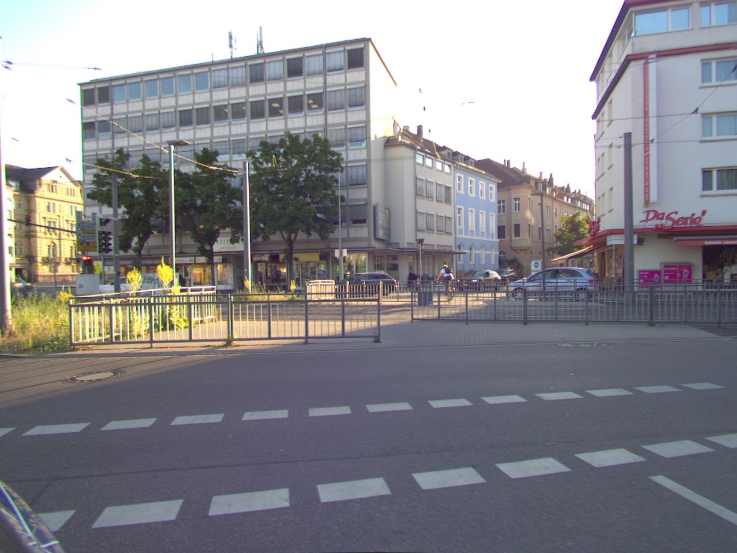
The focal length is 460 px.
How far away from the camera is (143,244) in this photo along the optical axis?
38744mm

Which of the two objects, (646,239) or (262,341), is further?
(646,239)

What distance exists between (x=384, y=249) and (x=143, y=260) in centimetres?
2145

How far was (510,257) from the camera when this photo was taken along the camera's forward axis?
2556 inches

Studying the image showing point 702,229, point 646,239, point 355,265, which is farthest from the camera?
point 355,265

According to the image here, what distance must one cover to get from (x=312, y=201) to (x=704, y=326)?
28.4 meters

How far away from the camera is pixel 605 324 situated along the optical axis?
10.7 meters

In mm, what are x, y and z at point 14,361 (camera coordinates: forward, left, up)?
(7180, 5459, -1262)

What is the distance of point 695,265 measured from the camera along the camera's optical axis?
961 inches

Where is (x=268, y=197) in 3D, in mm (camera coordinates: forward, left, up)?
(31751, 6881, 5280)

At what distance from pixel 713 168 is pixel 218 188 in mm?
30187

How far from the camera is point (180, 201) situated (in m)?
32.9

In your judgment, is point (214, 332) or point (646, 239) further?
point (646, 239)

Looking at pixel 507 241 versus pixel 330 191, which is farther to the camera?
pixel 507 241

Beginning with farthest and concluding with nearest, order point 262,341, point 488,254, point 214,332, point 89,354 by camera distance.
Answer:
1. point 488,254
2. point 214,332
3. point 262,341
4. point 89,354

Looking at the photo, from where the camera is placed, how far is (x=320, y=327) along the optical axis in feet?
35.3

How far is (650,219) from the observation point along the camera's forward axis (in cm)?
2495

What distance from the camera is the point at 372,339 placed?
8855 mm

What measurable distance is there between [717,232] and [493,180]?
32.5 m

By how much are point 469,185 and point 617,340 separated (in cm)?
4541

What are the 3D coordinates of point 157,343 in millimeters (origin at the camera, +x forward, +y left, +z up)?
(8564, 3893, -1199)

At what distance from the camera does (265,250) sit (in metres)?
39.8

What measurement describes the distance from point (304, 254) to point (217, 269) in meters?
9.64
